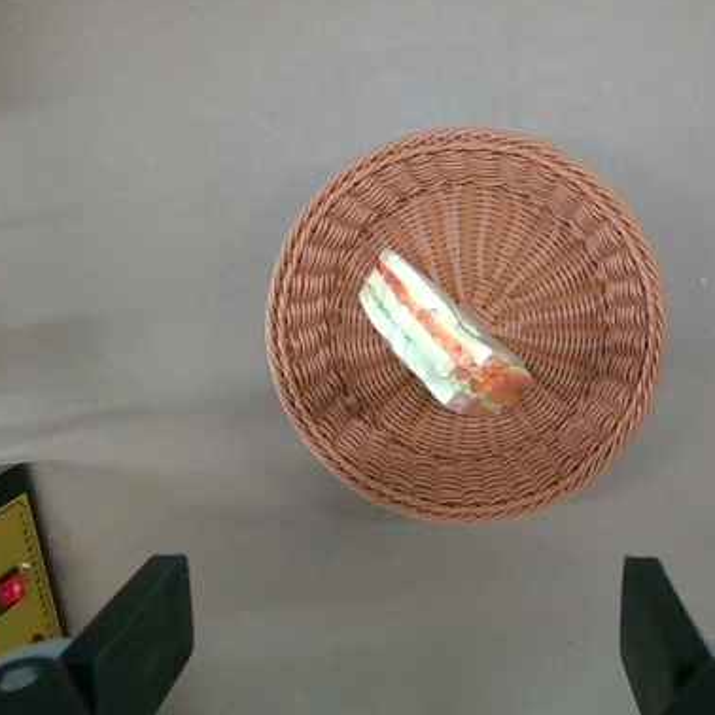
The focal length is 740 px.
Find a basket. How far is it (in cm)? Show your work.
Position in the image: (331, 418)
Opposite edges: (265, 325), (666, 325)
Apparent size = 666 - 265 = 401 px
Physical size: about 29.4 cm
Distance from the camera = focal length * physical size / apparent size = 740 * 29.4 / 401 = 54.3 cm
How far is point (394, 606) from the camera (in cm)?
62.9
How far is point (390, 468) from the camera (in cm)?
57.6
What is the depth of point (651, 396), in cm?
54.3
